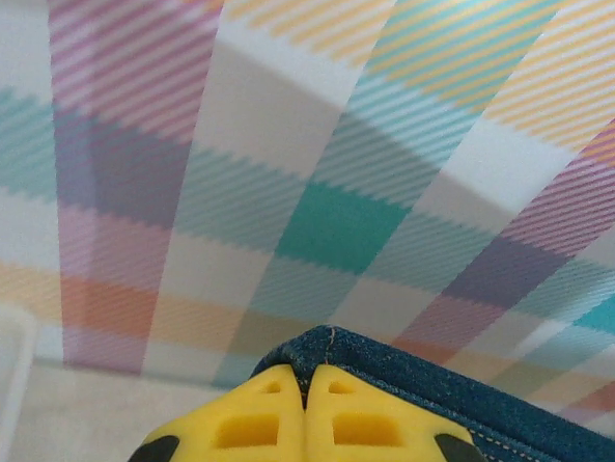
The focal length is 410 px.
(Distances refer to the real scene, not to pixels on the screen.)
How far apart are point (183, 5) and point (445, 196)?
0.730 feet

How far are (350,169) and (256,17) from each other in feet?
0.391

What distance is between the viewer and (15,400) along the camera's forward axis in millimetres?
331

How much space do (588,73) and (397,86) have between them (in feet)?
0.392

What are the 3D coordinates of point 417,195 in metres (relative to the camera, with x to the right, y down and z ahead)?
(0.085, -0.027, 0.318)

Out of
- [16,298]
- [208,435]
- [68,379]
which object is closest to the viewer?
[208,435]

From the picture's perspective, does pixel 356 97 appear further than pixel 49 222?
No

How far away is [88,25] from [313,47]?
12.6cm

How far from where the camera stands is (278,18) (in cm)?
22.6

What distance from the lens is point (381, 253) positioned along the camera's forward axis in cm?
36.2

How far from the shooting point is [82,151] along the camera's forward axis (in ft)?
0.910

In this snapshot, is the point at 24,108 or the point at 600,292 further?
the point at 600,292

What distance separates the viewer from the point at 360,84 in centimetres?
25.4

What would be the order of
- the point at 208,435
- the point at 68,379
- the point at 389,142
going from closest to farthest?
the point at 208,435 → the point at 389,142 → the point at 68,379

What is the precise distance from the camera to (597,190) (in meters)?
0.321

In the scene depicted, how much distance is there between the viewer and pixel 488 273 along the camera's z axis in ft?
1.271

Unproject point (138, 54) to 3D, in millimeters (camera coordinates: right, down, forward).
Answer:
(-98, -103, 235)

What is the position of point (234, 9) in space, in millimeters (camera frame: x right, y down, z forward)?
(-40, -120, 222)

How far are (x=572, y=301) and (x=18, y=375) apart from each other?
0.538 meters

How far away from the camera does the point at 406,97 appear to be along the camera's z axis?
10.26 inches

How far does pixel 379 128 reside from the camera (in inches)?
10.84

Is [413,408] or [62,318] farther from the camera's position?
[62,318]

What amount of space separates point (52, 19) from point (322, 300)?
30.4 centimetres
